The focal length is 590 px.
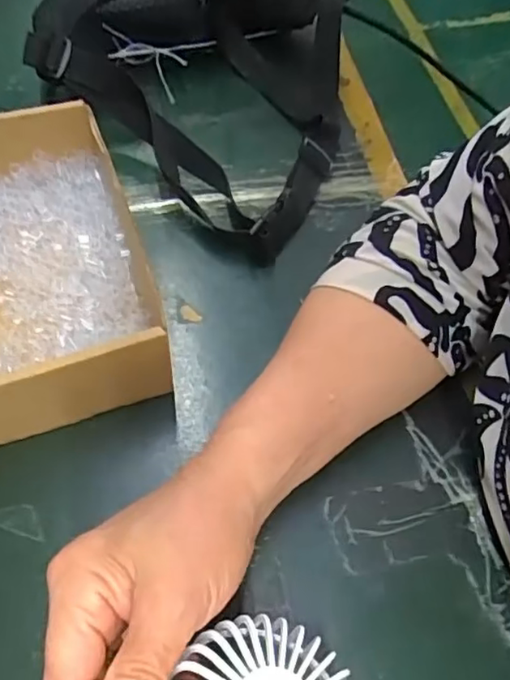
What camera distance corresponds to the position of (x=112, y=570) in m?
0.231

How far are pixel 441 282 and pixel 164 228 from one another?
21.9cm

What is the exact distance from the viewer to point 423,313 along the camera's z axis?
32.9cm

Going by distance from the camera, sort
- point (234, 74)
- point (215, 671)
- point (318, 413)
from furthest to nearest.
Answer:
point (234, 74)
point (318, 413)
point (215, 671)

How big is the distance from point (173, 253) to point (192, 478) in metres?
0.222

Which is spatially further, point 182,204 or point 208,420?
point 182,204

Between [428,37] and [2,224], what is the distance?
1666mm

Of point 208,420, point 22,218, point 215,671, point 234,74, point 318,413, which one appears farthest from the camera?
point 234,74

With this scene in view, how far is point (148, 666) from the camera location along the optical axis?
21.6cm

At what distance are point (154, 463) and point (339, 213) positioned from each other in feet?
0.807

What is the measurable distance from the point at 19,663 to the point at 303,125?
43.4 cm

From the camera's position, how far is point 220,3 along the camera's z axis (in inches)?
21.04

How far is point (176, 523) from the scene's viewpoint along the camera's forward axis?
0.782ft

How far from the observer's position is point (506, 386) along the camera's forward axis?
1.028ft

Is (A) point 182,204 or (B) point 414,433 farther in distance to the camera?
(A) point 182,204

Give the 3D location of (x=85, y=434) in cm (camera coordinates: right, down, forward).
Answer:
(-10.3, 5.8, 35.8)

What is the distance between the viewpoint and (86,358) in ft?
1.011

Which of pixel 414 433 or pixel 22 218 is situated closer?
pixel 414 433

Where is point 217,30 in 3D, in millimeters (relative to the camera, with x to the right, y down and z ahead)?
(-34, -280, 545)

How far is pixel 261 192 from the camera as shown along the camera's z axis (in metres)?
0.478

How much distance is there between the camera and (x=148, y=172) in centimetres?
48.3

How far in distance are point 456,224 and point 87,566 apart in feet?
0.830

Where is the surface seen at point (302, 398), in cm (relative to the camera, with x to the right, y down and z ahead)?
(2.4, 3.0, 29.9)
